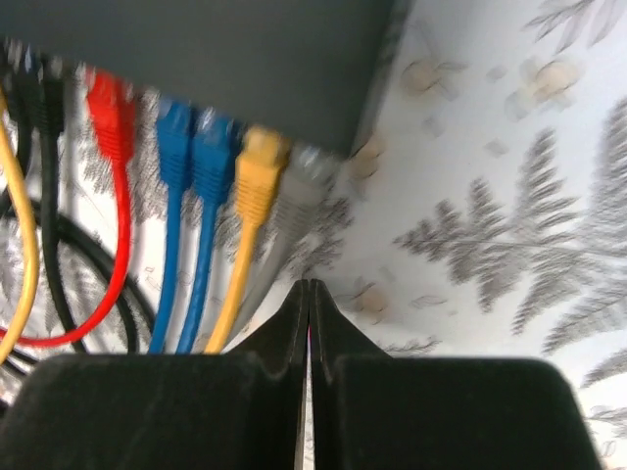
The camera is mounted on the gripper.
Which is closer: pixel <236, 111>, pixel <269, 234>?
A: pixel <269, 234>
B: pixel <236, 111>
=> B
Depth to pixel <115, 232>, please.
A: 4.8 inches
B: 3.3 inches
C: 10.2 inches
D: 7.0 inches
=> D
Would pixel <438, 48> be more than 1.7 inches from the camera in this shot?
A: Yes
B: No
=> A
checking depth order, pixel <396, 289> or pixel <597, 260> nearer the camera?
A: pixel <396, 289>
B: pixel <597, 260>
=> B
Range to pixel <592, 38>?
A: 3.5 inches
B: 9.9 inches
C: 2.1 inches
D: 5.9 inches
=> A
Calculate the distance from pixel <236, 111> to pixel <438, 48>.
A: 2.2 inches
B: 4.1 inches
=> A
